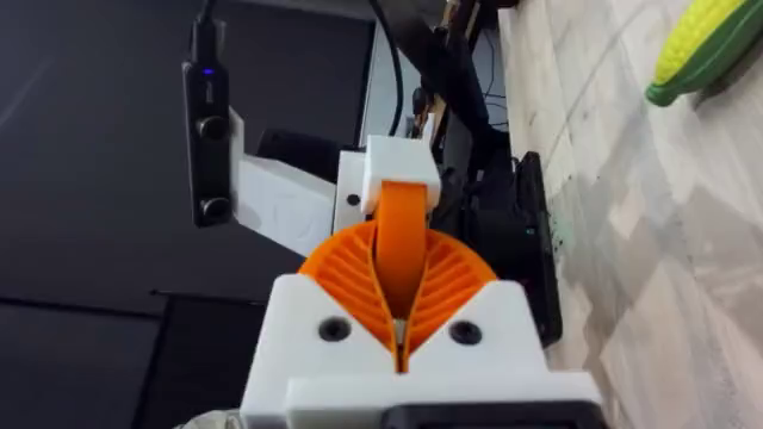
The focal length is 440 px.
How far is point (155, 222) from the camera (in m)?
2.52
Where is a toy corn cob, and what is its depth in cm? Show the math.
Pixel: (709, 48)
Endpoints: (676, 25), (728, 71)
Size in pixels = sqrt((728 - 676)^2 + (71 - 25)^2) = 69 px
Physical size ≈ 3.4 cm
Depth = focal length * physical size / size in pixels = 440 * 3.4 / 69 = 21.7 cm
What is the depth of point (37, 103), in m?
2.79
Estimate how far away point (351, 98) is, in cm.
301.0
